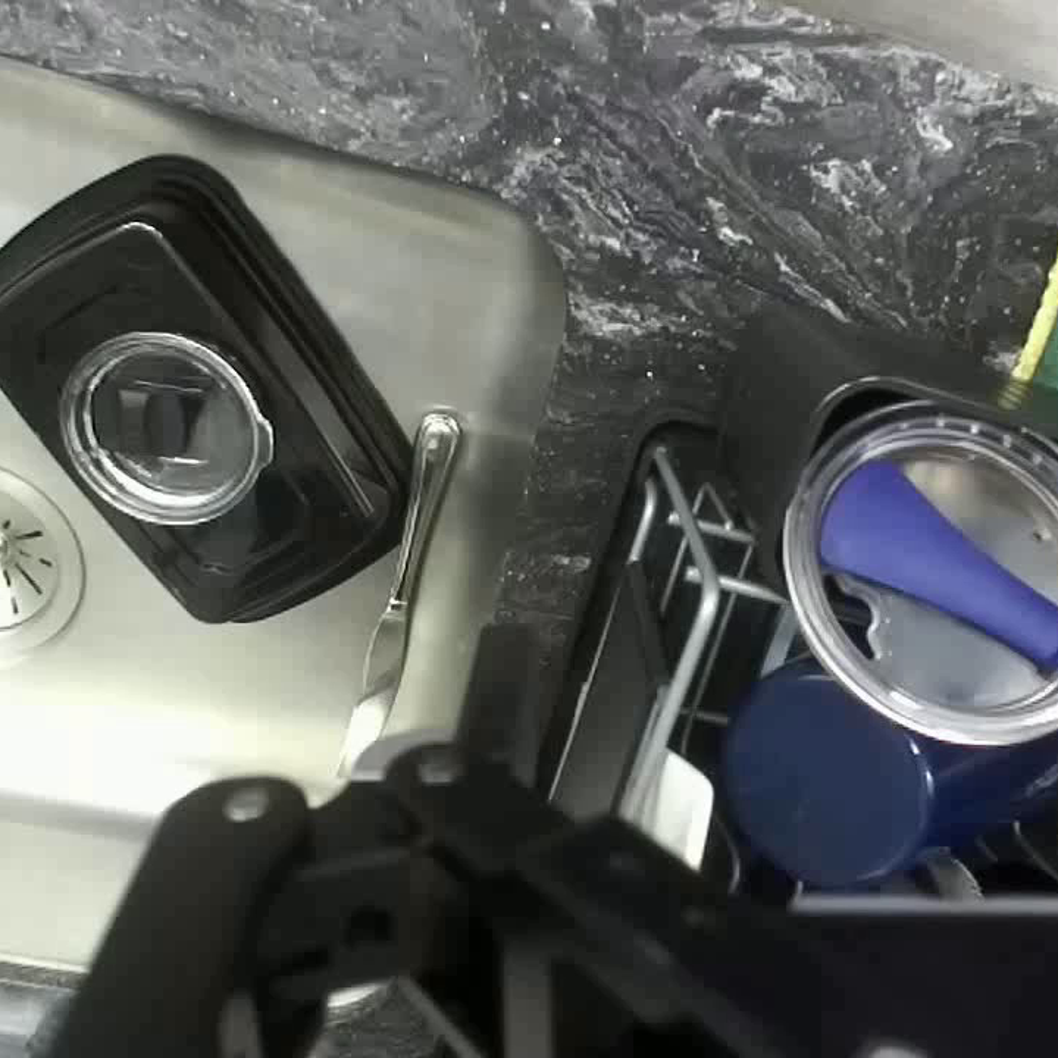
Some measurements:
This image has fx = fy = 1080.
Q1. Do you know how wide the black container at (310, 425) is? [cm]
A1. About 14 cm.

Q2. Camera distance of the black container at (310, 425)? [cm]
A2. About 49 cm.

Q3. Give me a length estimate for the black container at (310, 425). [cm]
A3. About 22 cm.

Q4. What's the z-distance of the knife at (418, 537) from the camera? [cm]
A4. About 57 cm.

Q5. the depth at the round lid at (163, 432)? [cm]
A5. About 48 cm.

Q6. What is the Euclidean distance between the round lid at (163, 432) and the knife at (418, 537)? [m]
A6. About 0.14 m.

